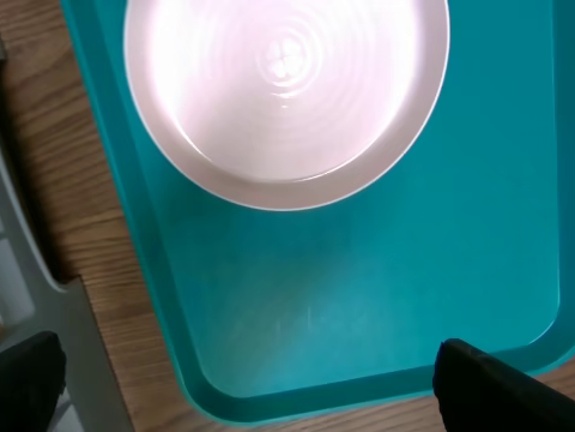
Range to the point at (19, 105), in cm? It's roughly 24.1 centimetres from the lens.
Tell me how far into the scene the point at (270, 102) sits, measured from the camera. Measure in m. The depth is 0.245 metres.
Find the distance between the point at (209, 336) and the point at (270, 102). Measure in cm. Around 17.6 centimetres, point to point.
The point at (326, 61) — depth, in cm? About 24.1 centimetres.
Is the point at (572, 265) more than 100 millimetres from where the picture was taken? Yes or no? yes
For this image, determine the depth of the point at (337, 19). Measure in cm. Around 23.5 centimetres.
